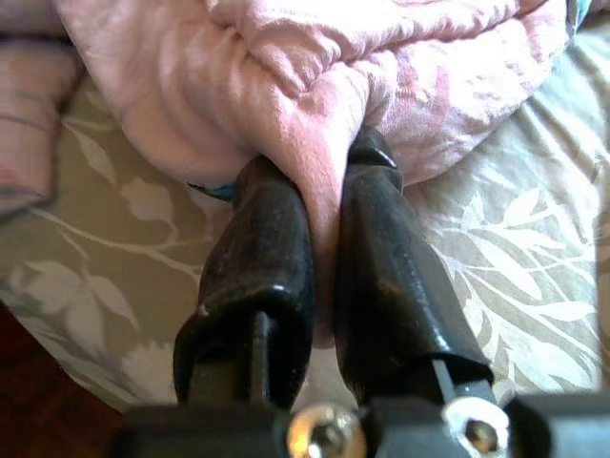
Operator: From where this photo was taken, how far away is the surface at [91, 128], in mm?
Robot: 235 mm
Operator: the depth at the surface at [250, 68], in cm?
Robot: 8.1 cm
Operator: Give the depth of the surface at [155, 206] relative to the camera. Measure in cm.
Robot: 20.8 cm
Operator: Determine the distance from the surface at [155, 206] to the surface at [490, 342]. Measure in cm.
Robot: 18.3 cm
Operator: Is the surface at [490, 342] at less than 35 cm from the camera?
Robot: yes
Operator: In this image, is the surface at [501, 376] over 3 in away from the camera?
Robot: yes
